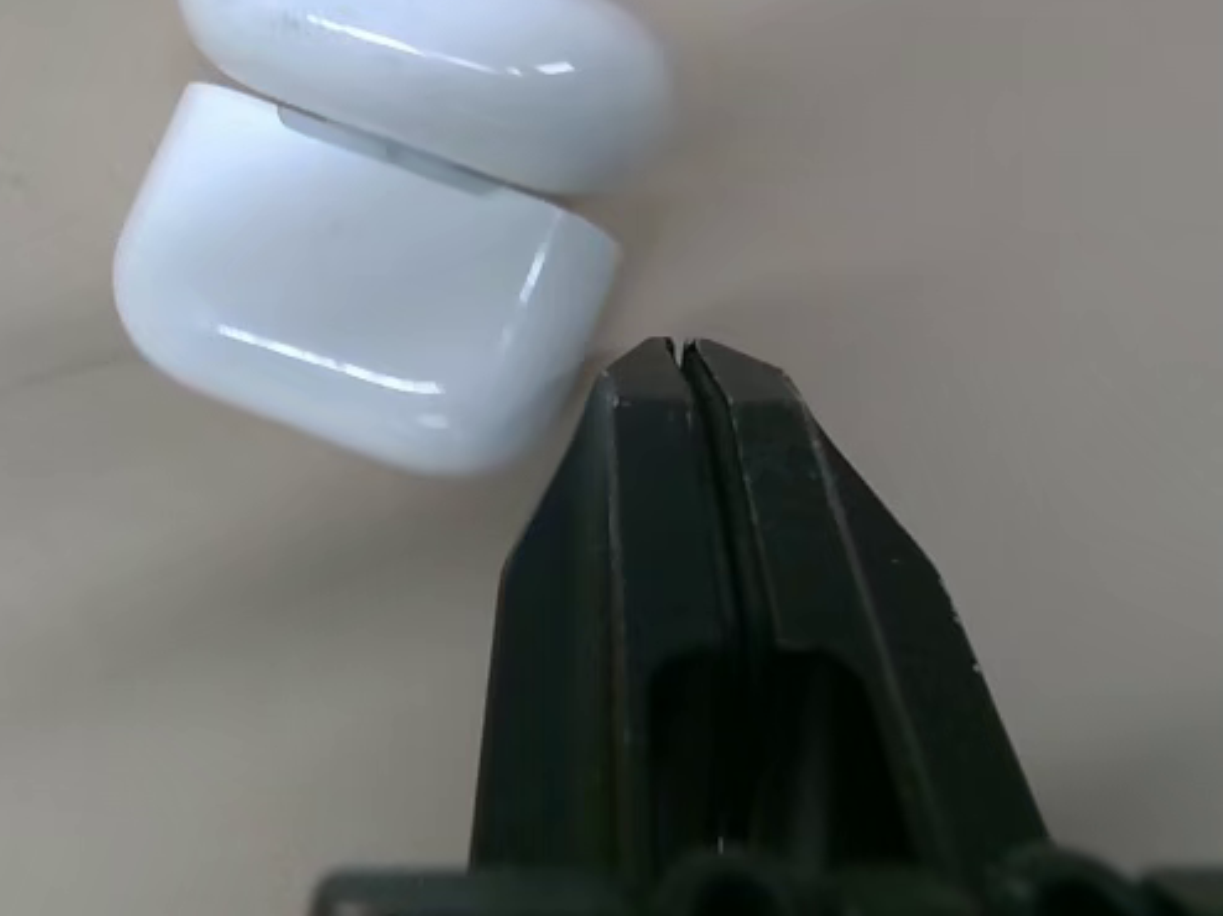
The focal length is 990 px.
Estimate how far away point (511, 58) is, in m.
0.090
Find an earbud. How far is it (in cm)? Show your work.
Location: (350, 266)
Endpoints: (174, 114), (612, 271)
Size in the image = sqrt((612 - 174)^2 + (271 - 114)^2) = 465 px
True size: about 4.7 cm
Depth = focal length * true size / size in the image = 990 * 4.7 / 465 = 10.0 cm
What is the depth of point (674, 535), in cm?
6.5
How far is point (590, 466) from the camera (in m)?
0.073
